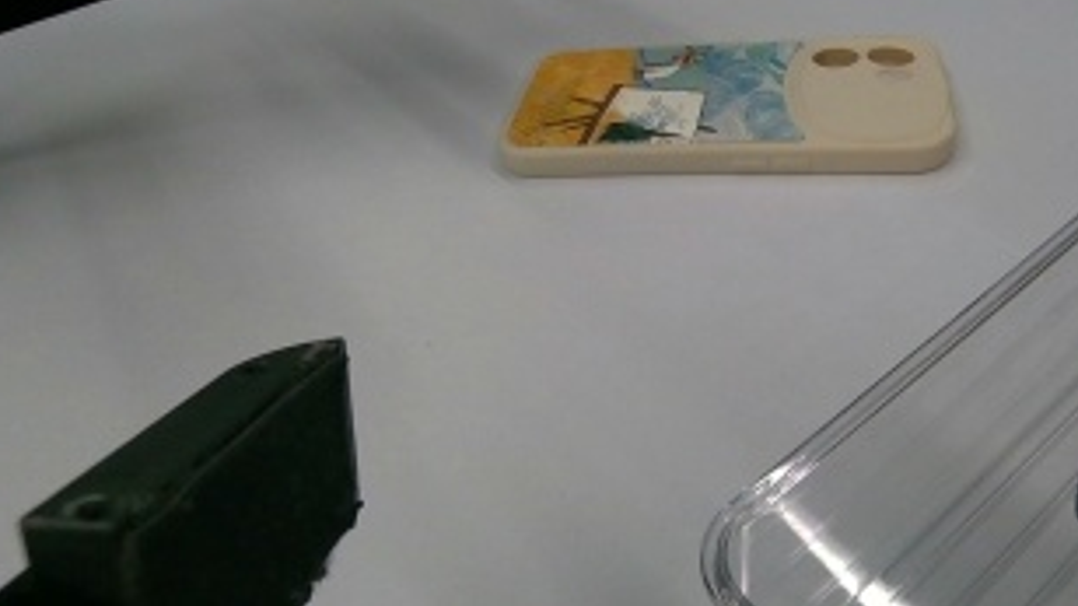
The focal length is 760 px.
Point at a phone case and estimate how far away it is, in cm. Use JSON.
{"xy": [824, 106], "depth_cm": 28.2}
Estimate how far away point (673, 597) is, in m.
0.17
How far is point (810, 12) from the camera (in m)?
0.34
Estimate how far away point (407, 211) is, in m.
0.29
